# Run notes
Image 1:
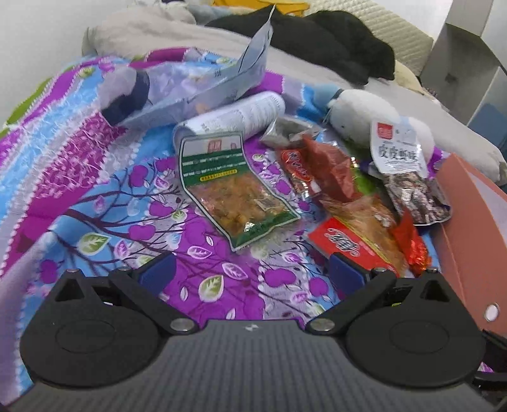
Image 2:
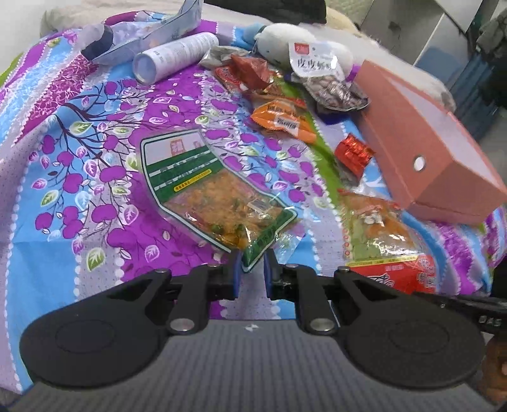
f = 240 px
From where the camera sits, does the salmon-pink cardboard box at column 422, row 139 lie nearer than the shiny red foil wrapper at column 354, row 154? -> yep
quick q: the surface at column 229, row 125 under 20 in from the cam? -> yep
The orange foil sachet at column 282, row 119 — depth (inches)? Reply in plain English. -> Somewhere near 12.4 in.
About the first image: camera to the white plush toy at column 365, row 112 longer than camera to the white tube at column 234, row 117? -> yep
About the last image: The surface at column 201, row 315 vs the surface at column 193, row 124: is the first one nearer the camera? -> yep
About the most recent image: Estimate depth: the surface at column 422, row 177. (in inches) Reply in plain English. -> That's 10.2 in.
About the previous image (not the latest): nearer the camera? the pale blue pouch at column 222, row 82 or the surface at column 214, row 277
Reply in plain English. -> The surface at column 214, row 277 is closer.
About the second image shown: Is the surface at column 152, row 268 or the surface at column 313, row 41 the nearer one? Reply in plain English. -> It looks like the surface at column 152, row 268 is nearer.
